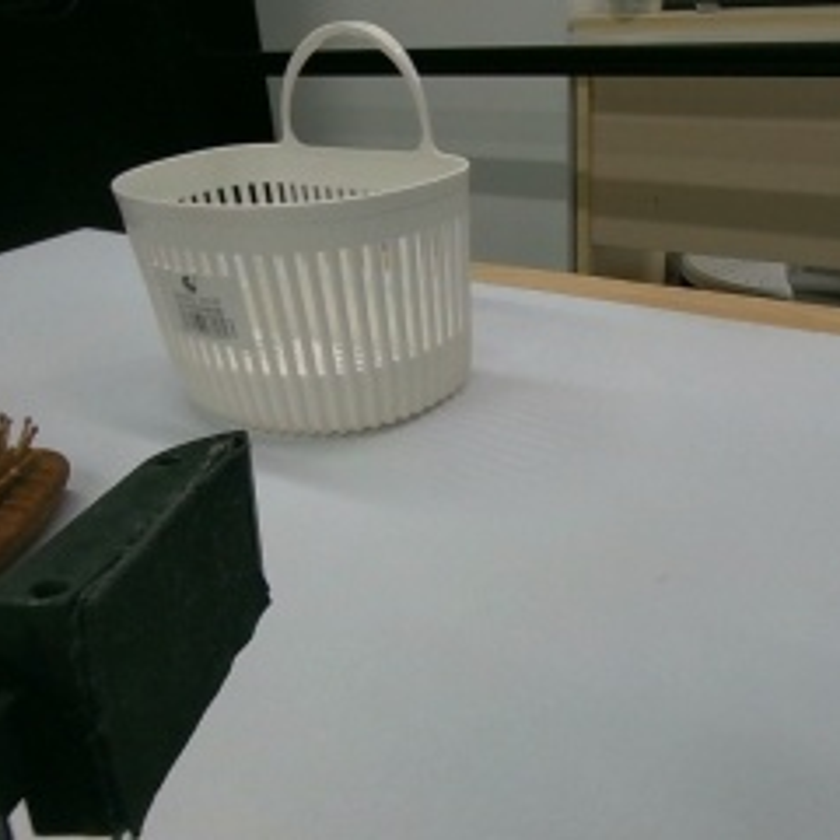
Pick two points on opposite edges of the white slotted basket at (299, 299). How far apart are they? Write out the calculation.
Real span ≈ 14.8 cm
Opposite edges: (158, 325), (468, 170)
Span in the image = sqrt((468 - 158)^2 + (325 - 170)^2) = 347 px
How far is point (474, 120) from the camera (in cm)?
153.4
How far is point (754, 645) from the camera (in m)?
0.21
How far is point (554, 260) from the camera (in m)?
1.60
